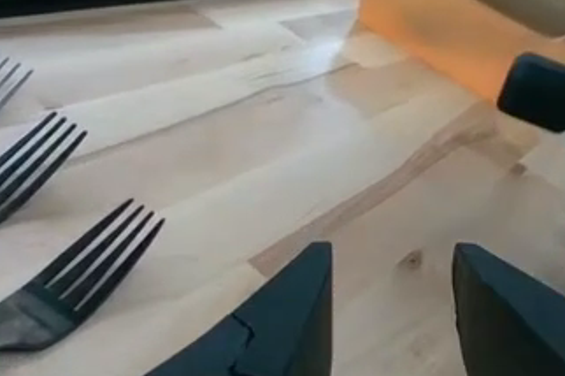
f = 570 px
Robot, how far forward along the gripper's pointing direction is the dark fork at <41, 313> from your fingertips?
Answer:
6.7 cm along the approach axis.
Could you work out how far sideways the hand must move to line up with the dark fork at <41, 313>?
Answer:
11.3 cm to the left, more or less.
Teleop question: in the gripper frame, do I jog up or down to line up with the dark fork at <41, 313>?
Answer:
Shift down.
